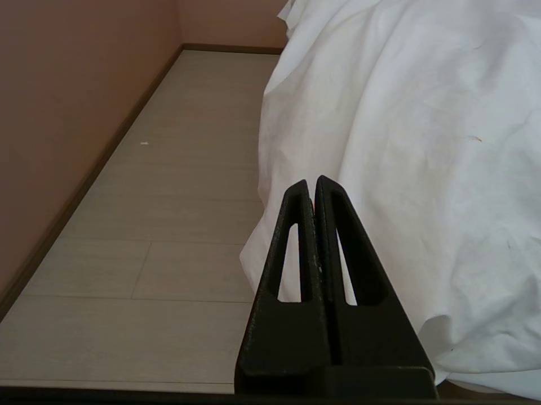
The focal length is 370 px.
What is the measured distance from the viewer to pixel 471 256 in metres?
0.225

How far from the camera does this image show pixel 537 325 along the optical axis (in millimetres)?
244

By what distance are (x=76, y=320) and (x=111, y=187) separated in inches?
21.55

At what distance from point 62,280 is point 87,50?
765 millimetres

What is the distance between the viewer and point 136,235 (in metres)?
1.125

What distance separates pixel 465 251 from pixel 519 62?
0.172 m

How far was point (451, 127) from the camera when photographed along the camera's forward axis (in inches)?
9.97

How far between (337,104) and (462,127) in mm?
125

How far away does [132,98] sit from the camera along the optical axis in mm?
1668

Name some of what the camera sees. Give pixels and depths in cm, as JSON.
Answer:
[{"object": "floor", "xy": [172, 197], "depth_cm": 128.3}]

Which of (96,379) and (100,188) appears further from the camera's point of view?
(100,188)

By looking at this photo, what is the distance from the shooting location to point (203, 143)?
157.5cm

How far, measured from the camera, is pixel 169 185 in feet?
4.360

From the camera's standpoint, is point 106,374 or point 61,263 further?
point 61,263

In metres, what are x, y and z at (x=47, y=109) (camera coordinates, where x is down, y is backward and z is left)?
(-0.260, -1.032, 0.622)

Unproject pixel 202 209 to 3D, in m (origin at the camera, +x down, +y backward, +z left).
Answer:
(0.024, -1.234, 0.227)

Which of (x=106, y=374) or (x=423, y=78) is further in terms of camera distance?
(x=106, y=374)

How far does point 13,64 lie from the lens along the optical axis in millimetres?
890
